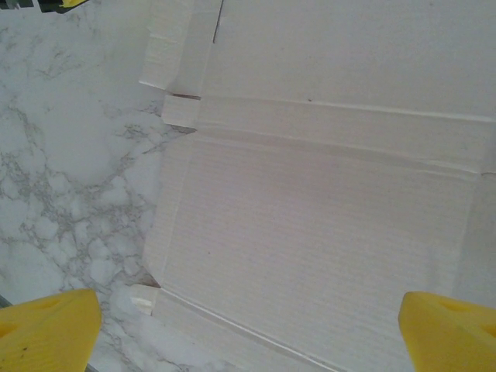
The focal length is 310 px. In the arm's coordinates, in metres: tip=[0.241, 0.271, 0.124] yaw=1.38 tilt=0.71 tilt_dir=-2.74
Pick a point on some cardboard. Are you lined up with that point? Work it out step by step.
Cardboard: pixel (322, 189)
Where the gripper would land if lowered straight down: (326, 268)
Gap right in the picture ≈ -0.001 m
Gap up in the picture ≈ 0.051 m
Picture right, in the arm's axes = (cos(yaw), sin(yaw)) = (cos(1.38), sin(1.38)) = (0.190, 0.982)
Picture up, in the arm's axes = (-sin(yaw), cos(yaw)) = (-0.982, 0.190)
Move = gap right × picture right + gap up × picture up = -0.001 × (0.190, 0.982) + 0.051 × (-0.982, 0.190) = (-0.050, 0.009) m
Target = tip + move = (0.241, 0.271) + (-0.050, 0.009) = (0.191, 0.280) m
Length of the move = √((-0.050)² + 0.009²) = 0.051 m
Lined up (within 0.02 m)? 0.051 ≥ 0.02, so no
